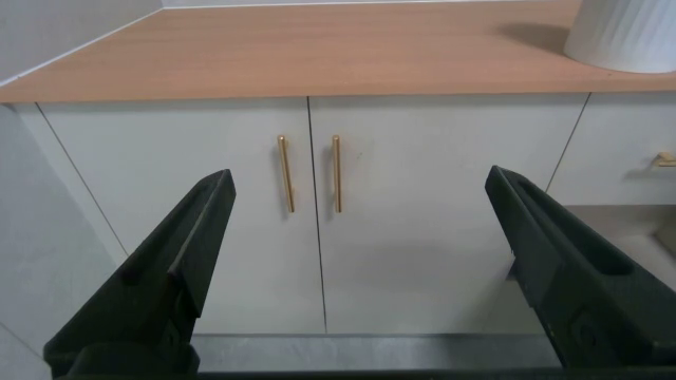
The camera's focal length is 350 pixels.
Q1. How far off is the cabinet doors @ [316, 263] from whoever took this picture? I need it in inches. No need to be exact. Answer in a sentence.
A1. By my estimate, the cabinet doors @ [316, 263] are 28 inches from the camera.

Q2. Tell me the distance between the camera and point [567, 74]. I need it in inches. No need to be exact. Answer in a sentence.
A2. Along the camera's viewing axis, point [567, 74] is 18 inches out.

Q3. How far is point [248, 126] from the cabinet doors @ [316, 263]? I need it in inches. No need to be exact. Answer in a sentence.
A3. The Euclidean distance from point [248, 126] to the cabinet doors @ [316, 263] measures 13 inches.

Q4. Checking: how far is point [337, 240] from my camera right now? I need it in inches. No need to be exact. Answer in a sentence.
A4. The z-distance from the camera to point [337, 240] is 26 inches.

Q5. Point [300, 63] to point [337, 240], how far? I need it in inches. No need to be exact. Answer in a sentence.
A5. The distance separating point [300, 63] and point [337, 240] is roughly 13 inches.

Q6. From this vantage point, how far off is point [60, 108]? I need it in inches. No need to be exact. Answer in a sentence.
A6. The camera is separated from point [60, 108] by 19 inches.

Q7. Which has more distance from the camera: point [248, 126] or point [613, 202]? Answer in a sentence.
A7. For point [613, 202] versus point [248, 126], the deeper object is point [613, 202].

